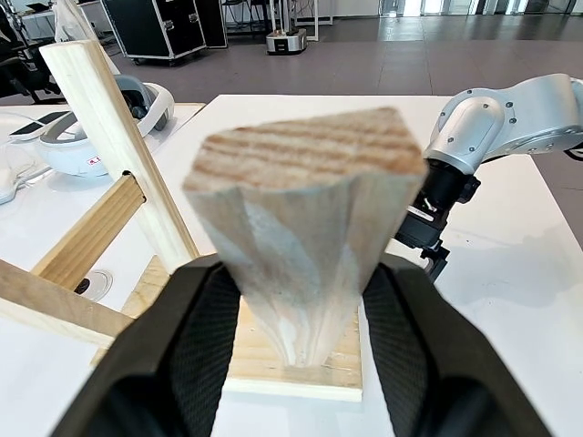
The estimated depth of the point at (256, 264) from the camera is 2.9 inches.
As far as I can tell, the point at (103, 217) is 7.5 inches from the camera.
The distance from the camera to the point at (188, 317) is 2.4 inches.
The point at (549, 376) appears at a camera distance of 9.1 inches.
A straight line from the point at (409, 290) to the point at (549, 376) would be 10.7 inches long.
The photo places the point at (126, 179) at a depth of 7.9 inches.
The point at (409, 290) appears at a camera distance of 2.6 inches.
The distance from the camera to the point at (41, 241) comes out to 15.9 inches.
